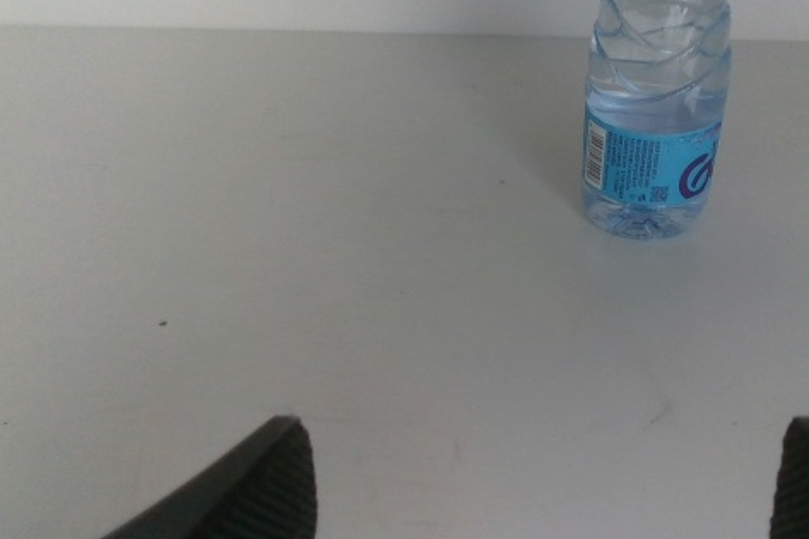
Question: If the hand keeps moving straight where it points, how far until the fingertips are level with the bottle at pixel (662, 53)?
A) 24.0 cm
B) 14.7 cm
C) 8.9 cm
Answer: A)

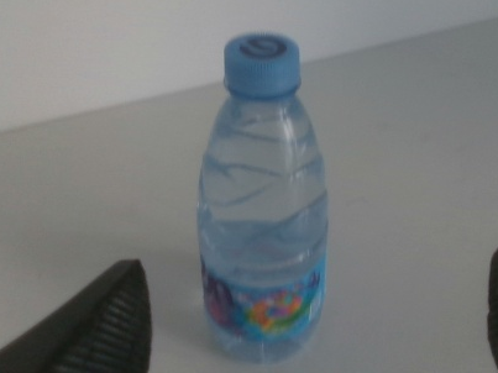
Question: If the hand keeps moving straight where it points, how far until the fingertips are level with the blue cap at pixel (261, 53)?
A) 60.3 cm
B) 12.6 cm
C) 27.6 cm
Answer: B)

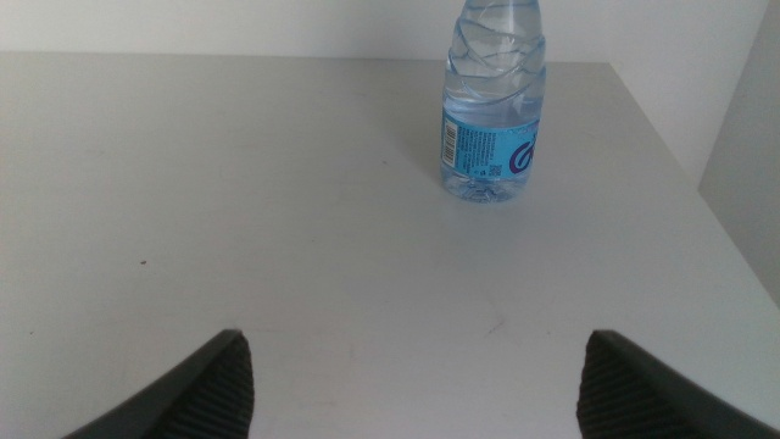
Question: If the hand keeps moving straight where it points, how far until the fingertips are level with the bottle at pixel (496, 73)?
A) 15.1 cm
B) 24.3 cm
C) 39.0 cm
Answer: B)

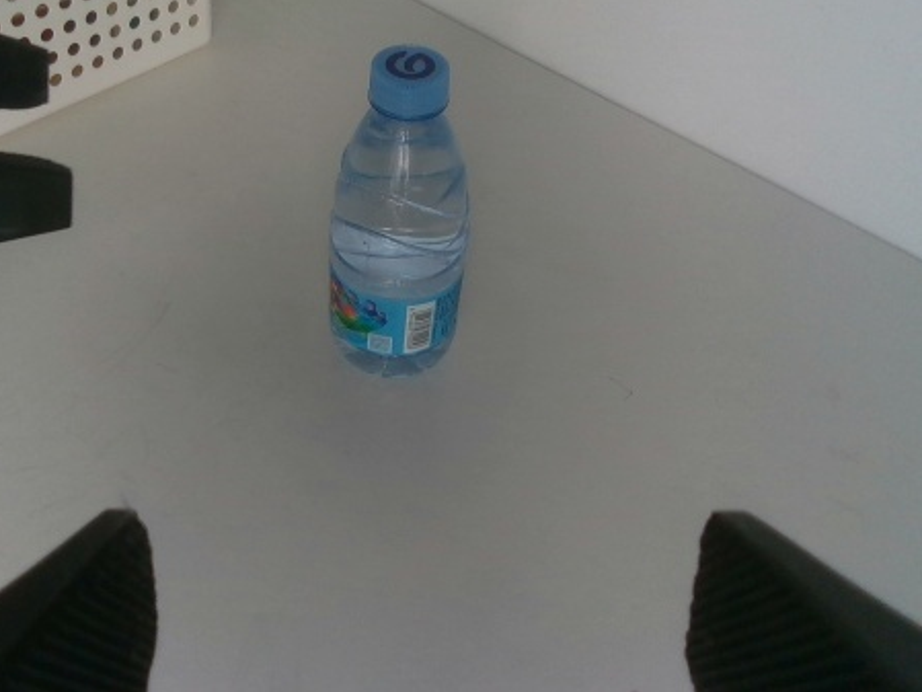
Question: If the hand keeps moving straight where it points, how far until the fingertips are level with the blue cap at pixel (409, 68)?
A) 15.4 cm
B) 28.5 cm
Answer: B)

